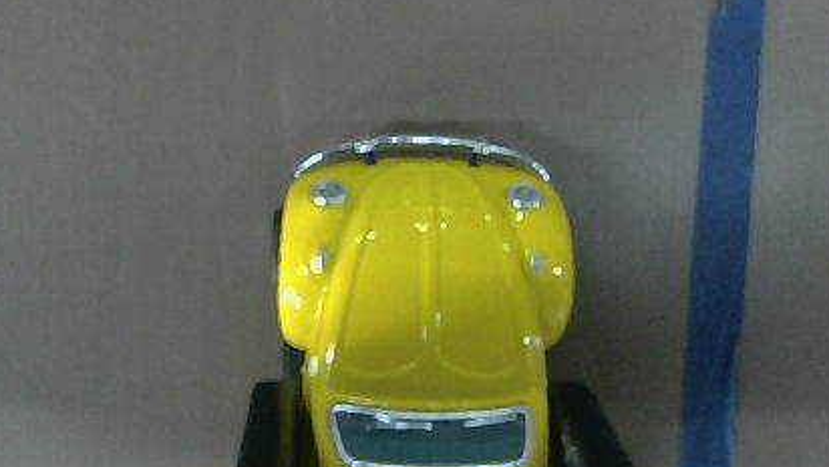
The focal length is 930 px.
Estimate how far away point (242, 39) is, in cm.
16.6
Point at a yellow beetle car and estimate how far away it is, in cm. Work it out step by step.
Location: (425, 246)
Edges: (302, 359), (544, 359)
Span in the image = 544 - 302 = 242 px
Physical span ≈ 3.6 cm
Distance from the camera = focal length × physical span / span in the image = 930 × 3.6 / 242 = 13.8 cm
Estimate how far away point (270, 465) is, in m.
0.13
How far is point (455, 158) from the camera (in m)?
0.17
